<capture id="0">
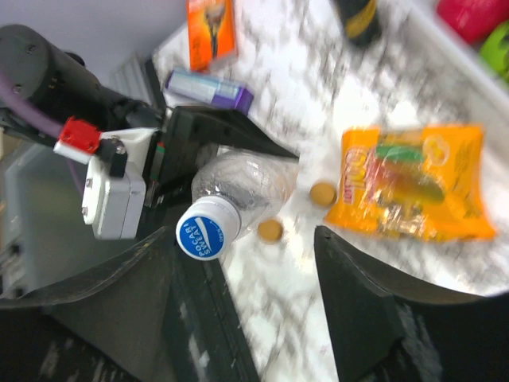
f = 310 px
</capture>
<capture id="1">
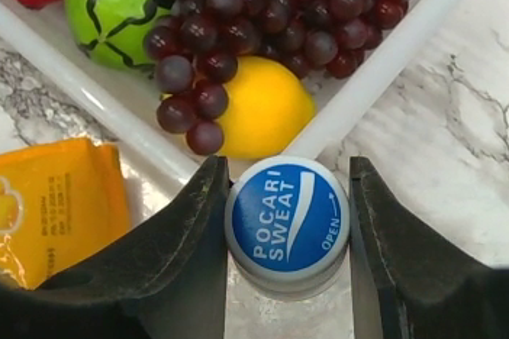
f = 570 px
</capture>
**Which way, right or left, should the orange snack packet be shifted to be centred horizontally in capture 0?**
Left

